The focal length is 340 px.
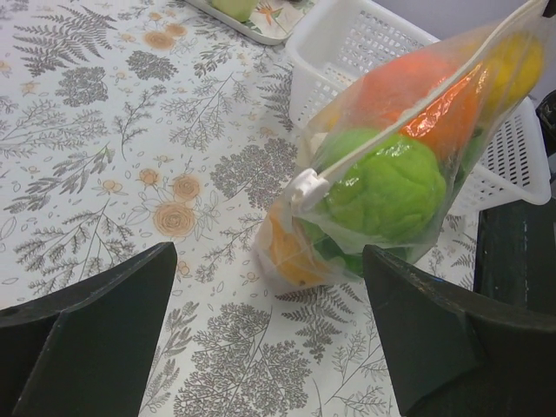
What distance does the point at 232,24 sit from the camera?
0.533m

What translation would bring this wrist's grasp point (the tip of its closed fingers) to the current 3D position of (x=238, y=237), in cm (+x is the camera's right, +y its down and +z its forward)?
(-3.2, 0.8, 19.6)

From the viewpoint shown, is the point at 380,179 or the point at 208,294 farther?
the point at 208,294

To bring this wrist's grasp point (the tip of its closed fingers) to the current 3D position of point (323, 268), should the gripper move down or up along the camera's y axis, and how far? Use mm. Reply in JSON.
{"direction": "down", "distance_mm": 21}

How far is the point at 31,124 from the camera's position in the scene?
1.106 feet

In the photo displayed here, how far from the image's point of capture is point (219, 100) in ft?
1.455

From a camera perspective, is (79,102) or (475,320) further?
(79,102)

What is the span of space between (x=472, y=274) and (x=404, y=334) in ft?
1.274

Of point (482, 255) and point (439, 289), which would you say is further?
point (482, 255)

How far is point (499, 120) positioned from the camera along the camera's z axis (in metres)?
0.240

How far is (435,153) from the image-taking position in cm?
19.5

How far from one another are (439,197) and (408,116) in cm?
4.8

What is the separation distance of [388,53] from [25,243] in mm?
550

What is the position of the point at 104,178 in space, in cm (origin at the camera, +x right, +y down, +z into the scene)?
(-16.3, -3.3, 33.2)

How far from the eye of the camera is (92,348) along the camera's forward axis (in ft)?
0.270

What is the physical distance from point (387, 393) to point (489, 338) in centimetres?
29.1

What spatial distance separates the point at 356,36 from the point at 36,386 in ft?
1.967

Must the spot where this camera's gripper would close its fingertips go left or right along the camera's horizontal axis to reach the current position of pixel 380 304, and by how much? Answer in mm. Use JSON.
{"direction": "right", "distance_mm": 42}

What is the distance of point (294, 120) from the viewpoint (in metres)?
0.452

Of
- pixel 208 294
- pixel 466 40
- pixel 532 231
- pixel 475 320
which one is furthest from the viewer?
pixel 532 231

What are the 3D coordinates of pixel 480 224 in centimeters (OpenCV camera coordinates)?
(30.2, 1.8, 48.5)

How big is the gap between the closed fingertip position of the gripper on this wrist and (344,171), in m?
0.061

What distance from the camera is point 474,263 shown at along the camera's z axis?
17.22 inches

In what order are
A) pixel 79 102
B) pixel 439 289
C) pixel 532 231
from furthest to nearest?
pixel 532 231 → pixel 79 102 → pixel 439 289

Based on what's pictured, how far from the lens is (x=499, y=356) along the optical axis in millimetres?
61

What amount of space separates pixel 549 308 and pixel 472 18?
634 millimetres

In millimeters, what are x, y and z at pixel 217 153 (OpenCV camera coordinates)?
(-62, -68, 395)
